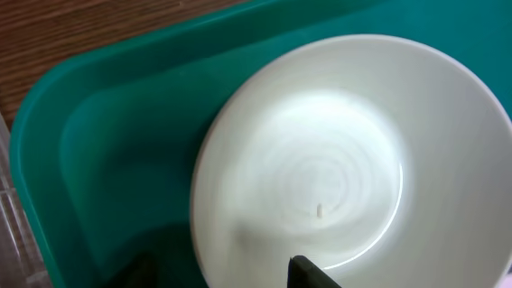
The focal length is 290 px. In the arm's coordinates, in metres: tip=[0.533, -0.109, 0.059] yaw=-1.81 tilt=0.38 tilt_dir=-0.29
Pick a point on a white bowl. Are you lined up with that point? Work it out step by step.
White bowl: at (352, 176)
Where the gripper would land: (221, 238)
Error right in the picture ~ 0.066 m
Error up in the picture ~ 0.024 m
Picture right, in the arm's axes = (cos(yaw), sin(yaw)) = (cos(-1.81), sin(-1.81)) = (-0.237, -0.972)
Picture up, in the arm's axes = (-sin(yaw), cos(yaw)) = (0.972, -0.237)
Move = error right * picture right + error up * picture up = 0.066 * (-0.237, -0.972) + 0.024 * (0.972, -0.237) = (0.008, -0.070) m
New position = tip + move = (0.533, -0.109) + (0.008, -0.070) = (0.541, -0.179) m
Length of the move = sqrt(0.008**2 + (-0.070)**2) = 0.070 m
Lined up (within 0.02 m)? 0.070 >= 0.02, so no
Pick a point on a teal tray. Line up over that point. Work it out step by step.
Teal tray: at (119, 108)
Where the gripper would land: (221, 238)
Error right in the picture ~ -0.051 m
Error up in the picture ~ 0.057 m
Picture right, in the arm's axes = (cos(yaw), sin(yaw)) = (cos(-1.81), sin(-1.81)) = (-0.237, -0.972)
Picture up, in the arm's axes = (-sin(yaw), cos(yaw)) = (0.972, -0.237)
Move = error right * picture right + error up * picture up = -0.051 * (-0.237, -0.972) + 0.057 * (0.972, -0.237) = (0.067, 0.036) m
New position = tip + move = (0.533, -0.109) + (0.067, 0.036) = (0.600, -0.073) m
Length of the move = sqrt(0.067**2 + 0.036**2) = 0.076 m
Lined up to begin with (within 0.02 m)? 0.076 >= 0.02, so no
